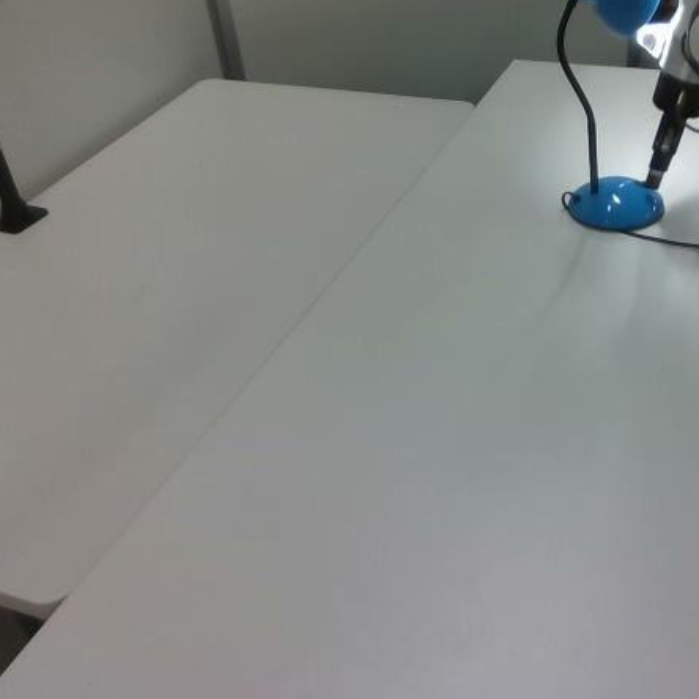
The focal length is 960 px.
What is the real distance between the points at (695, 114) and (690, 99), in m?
0.025
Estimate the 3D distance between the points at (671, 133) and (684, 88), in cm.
5.9
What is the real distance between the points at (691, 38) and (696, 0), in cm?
10.3
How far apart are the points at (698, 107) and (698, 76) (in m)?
0.051
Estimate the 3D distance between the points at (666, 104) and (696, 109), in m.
0.040
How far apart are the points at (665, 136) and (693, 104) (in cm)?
5.6
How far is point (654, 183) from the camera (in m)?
1.368
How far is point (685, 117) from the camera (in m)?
1.272
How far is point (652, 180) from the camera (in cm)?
136.3
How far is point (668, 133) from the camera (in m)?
1.288
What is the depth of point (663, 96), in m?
1.270
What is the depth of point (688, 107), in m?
1.263
